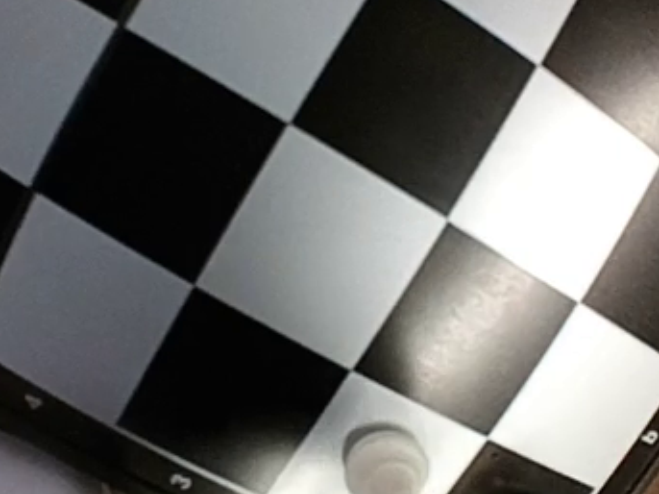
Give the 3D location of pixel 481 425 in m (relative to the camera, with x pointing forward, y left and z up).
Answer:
(0.119, -0.029, -0.035)

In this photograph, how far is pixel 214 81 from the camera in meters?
0.101

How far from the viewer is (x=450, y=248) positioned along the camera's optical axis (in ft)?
0.364

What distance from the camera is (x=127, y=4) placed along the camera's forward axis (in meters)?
0.097

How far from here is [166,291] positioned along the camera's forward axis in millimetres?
108

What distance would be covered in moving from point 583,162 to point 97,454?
0.344ft

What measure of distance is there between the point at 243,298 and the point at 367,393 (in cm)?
2.9

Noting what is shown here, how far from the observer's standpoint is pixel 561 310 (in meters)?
0.116

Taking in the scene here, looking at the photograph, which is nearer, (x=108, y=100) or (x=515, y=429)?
(x=108, y=100)

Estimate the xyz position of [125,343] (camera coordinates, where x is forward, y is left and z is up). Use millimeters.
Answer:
(109, 36, -17)

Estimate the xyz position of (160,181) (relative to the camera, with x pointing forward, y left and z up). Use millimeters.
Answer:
(104, 28, 11)

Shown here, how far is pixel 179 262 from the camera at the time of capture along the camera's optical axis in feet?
0.351

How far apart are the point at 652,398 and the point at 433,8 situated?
0.091 m

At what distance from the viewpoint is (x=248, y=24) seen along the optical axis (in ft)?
0.326

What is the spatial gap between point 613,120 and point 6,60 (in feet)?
0.353

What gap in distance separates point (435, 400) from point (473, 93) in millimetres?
56

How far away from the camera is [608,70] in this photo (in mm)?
107

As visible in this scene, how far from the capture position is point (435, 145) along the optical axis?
107 millimetres

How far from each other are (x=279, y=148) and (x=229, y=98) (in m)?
0.012
